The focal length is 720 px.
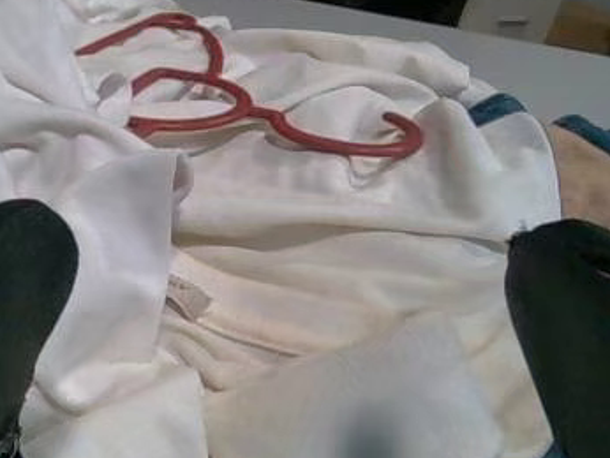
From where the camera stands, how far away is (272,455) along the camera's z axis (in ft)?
0.617

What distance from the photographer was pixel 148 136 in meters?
0.315

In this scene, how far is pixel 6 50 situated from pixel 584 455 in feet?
0.750

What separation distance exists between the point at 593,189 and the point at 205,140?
16.7 centimetres

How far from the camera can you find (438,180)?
29.6 centimetres

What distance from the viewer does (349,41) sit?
1.482ft

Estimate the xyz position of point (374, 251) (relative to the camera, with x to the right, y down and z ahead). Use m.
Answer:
(0.024, 0.007, 0.256)

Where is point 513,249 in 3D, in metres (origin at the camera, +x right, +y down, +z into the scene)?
(0.030, 0.003, 0.107)

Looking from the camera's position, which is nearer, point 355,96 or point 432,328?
point 432,328

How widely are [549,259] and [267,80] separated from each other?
1.005ft

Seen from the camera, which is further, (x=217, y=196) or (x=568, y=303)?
(x=217, y=196)

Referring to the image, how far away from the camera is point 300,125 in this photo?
33.2 cm

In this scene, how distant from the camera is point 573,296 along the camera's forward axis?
8.9 cm

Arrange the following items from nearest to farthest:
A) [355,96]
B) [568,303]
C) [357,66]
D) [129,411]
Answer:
[568,303]
[129,411]
[355,96]
[357,66]

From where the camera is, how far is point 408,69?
0.448 m

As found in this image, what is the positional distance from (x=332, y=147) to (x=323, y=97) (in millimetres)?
50

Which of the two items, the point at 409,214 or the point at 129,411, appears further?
the point at 409,214

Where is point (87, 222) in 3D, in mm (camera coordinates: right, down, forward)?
(-63, -2, 200)

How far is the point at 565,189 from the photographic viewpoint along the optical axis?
0.304m

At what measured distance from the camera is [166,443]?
6.85 inches

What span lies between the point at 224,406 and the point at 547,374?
0.388ft

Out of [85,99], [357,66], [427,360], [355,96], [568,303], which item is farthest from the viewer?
[357,66]

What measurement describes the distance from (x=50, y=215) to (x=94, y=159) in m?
0.125
